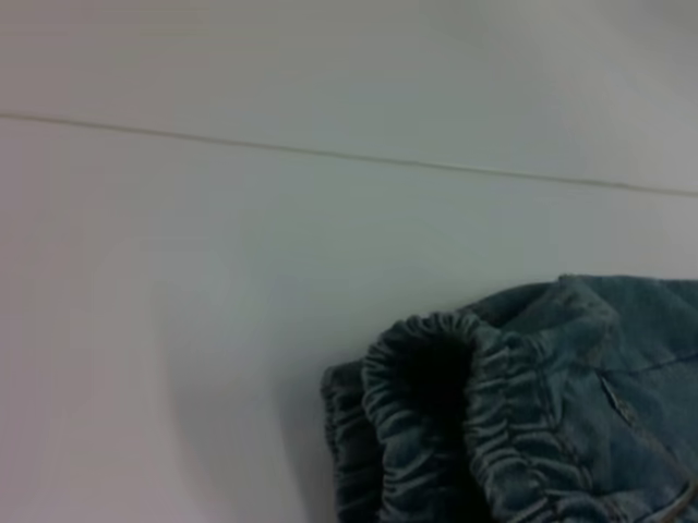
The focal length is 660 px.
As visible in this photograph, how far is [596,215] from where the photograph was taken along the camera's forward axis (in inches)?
16.91

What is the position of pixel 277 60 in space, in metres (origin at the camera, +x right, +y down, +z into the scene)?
(-0.042, -0.133, 0.435)

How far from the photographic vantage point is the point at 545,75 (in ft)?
1.842

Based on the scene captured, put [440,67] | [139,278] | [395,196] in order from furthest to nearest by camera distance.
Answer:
[440,67] → [395,196] → [139,278]

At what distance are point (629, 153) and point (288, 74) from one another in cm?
26.9

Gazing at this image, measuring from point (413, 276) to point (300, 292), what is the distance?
6.4 cm

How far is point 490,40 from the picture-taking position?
1.886ft

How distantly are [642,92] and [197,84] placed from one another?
0.422 meters

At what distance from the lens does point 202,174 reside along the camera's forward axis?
0.332 m

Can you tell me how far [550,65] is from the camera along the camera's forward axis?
58.0 centimetres

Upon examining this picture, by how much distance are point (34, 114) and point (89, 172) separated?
0.155 feet

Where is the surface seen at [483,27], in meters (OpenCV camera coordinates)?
(0.125, -0.209, 0.590)

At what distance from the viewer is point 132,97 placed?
1.170 feet

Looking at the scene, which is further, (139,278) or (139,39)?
(139,39)

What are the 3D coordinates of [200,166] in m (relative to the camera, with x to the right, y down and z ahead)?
(-0.071, -0.050, 0.336)

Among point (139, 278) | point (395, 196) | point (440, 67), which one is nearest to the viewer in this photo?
point (139, 278)

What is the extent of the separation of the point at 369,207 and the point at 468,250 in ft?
0.192

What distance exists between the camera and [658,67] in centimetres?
66.9

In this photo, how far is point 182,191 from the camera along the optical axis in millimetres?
319

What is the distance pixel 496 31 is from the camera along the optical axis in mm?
594

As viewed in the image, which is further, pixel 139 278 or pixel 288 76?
pixel 288 76

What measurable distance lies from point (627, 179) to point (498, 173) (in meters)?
0.115

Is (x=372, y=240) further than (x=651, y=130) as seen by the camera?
No
